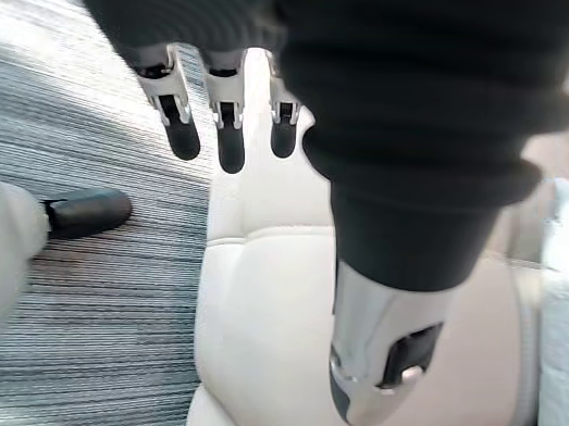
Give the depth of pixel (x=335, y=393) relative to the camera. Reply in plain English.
The camera is separated from pixel (x=335, y=393) by 11.8 cm.
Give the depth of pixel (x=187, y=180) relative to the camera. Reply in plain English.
The camera is separated from pixel (x=187, y=180) by 59.6 cm.
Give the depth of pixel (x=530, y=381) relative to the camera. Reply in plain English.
The camera is separated from pixel (x=530, y=381) by 32.9 cm.
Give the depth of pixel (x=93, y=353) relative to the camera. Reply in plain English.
The camera is separated from pixel (x=93, y=353) by 48.9 cm.
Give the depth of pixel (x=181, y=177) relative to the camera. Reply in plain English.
The camera is separated from pixel (x=181, y=177) by 59.1 cm.
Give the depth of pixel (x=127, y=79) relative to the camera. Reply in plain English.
The camera is separated from pixel (x=127, y=79) by 57.3 cm.
